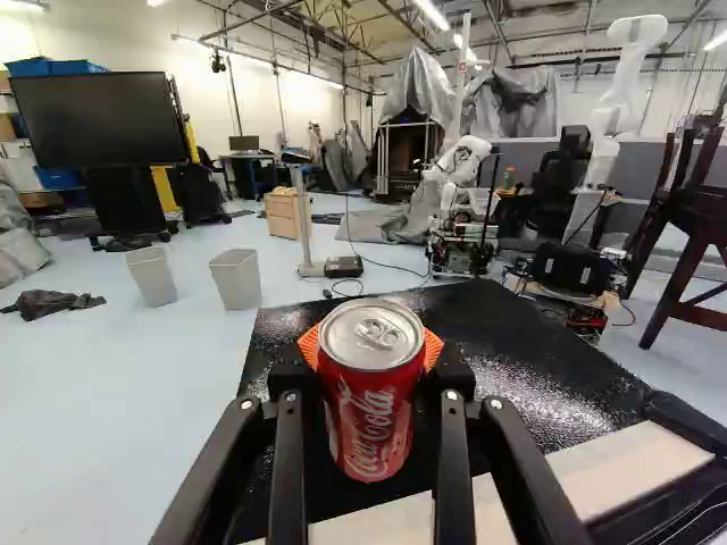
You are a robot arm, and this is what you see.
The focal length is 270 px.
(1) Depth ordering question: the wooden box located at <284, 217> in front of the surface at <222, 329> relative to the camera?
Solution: nope
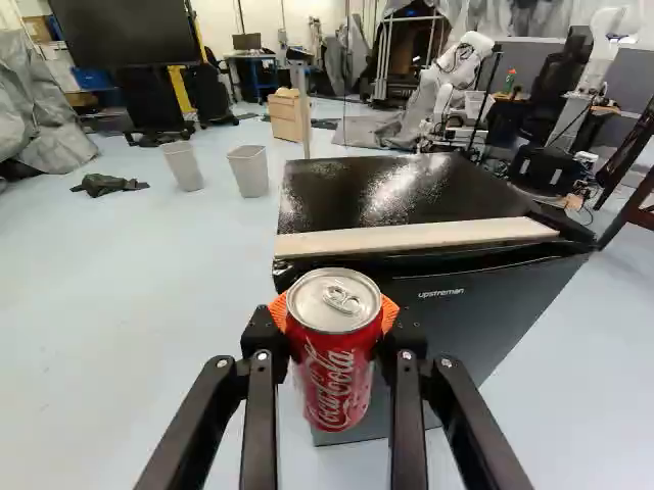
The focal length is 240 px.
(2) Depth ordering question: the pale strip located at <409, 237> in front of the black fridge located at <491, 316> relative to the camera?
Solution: yep
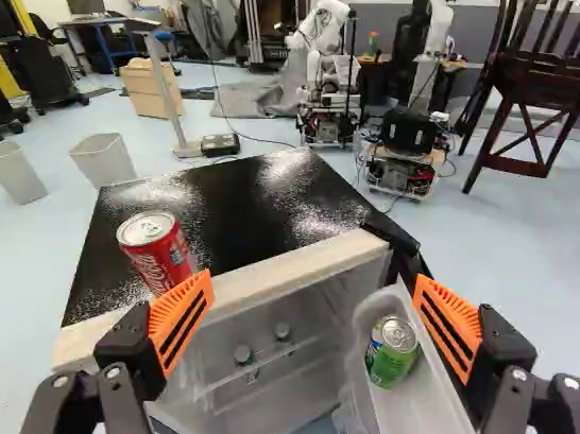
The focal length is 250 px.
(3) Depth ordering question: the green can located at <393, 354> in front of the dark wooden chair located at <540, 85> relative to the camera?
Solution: yep
